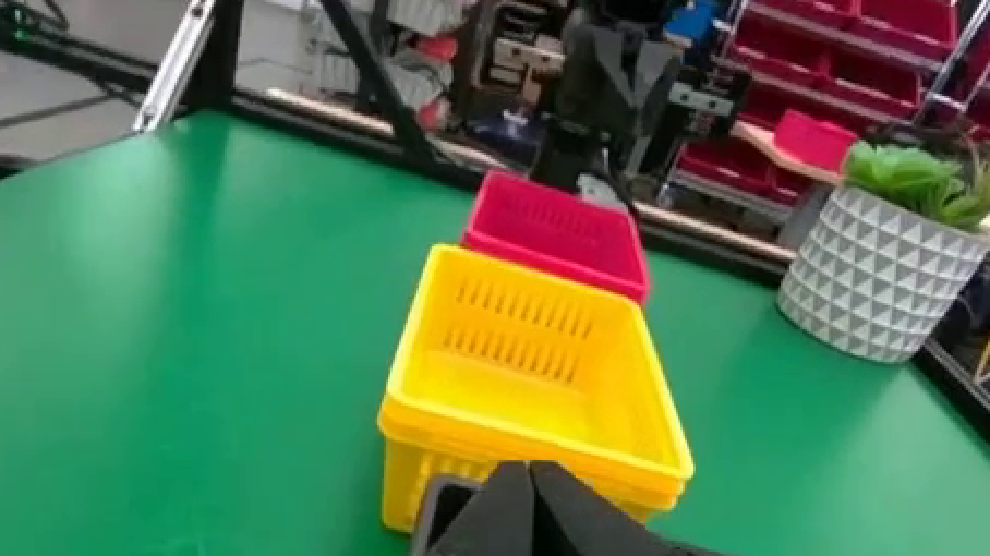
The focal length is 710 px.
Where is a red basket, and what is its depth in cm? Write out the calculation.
Pixel: (906, 18)
Edge pixels: (859, 7), (956, 33)
Size in pixels = √((956 − 859)² + (33 − 7)²) = 100 px
Real size ≈ 44.3 cm
Depth = focal length × real size / size in pixels = 710 × 44.3 / 100 = 314.5 cm
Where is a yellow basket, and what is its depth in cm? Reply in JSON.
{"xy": [528, 382], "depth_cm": 38.1}
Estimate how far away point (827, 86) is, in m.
3.386
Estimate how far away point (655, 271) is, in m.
0.640
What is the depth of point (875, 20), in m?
3.311
